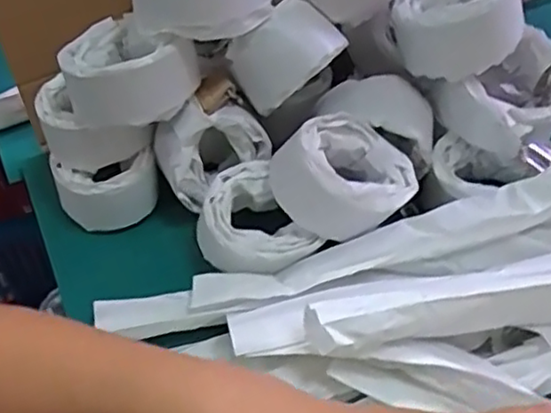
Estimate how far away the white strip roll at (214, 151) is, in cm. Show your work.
Edge pixels: (168, 181), (254, 116)
Real size ≈ 8.4 cm
Size in pixels = √((254 - 168)² + (181 - 116)²) = 108 px
Focal length ≈ 640 px
Depth = focal length · real size / size in pixels = 640 · 8.4 / 108 = 49.8 cm
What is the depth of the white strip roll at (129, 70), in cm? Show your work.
Edge pixels: (59, 67), (199, 67)
Real size ≈ 10.3 cm
Size in pixels = 199 - 59 = 140 px
Depth = focal length · real size / size in pixels = 640 · 10.3 / 140 = 47.1 cm
